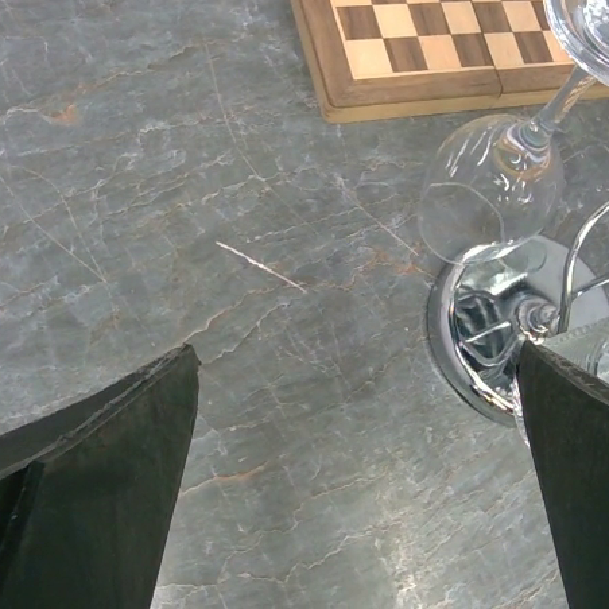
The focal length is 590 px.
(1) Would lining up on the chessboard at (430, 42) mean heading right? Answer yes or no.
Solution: Yes
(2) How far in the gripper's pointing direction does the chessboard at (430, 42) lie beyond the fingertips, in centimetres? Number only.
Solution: 36.0
